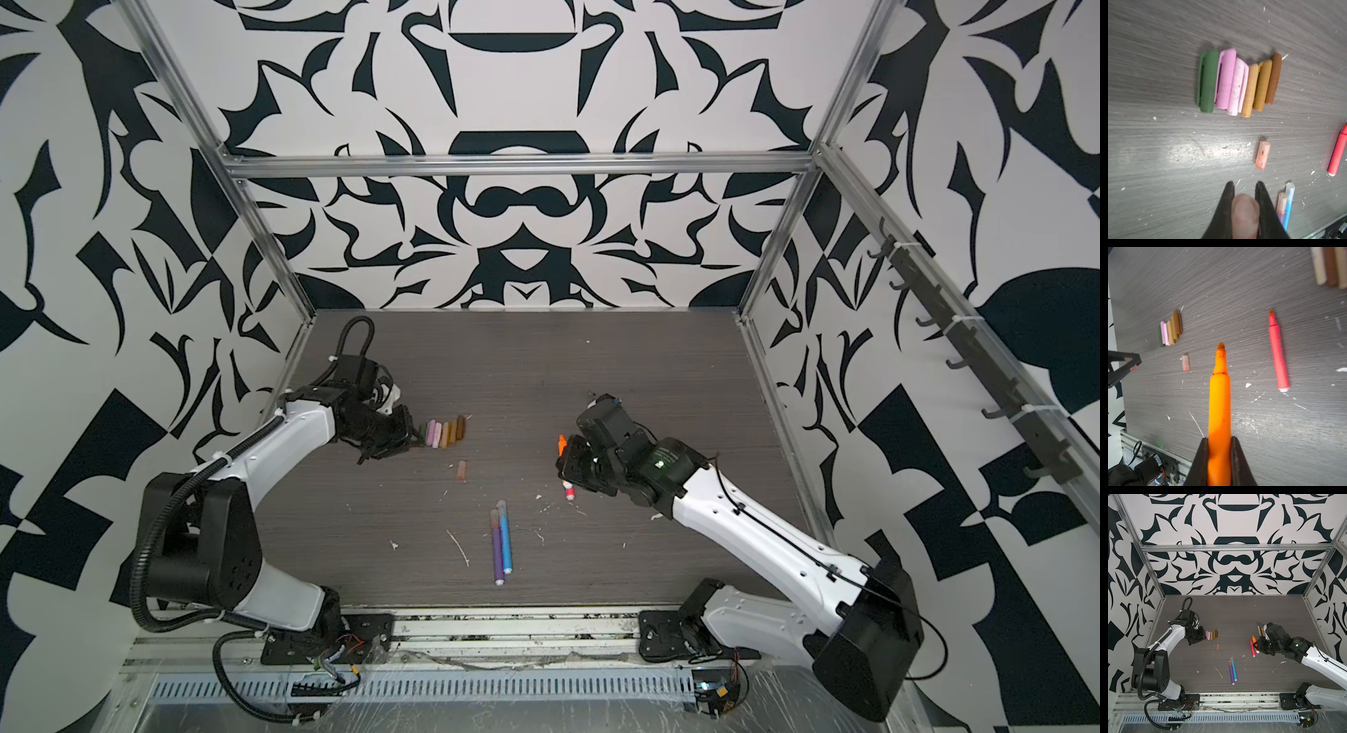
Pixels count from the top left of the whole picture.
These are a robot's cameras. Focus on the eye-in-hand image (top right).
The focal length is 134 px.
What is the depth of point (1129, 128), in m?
0.12
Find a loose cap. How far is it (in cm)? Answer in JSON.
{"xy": [1262, 155], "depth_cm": 18.6}
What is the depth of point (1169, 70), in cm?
12.1
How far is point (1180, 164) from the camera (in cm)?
14.9
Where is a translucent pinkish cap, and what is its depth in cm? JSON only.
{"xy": [1244, 215], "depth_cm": 6.0}
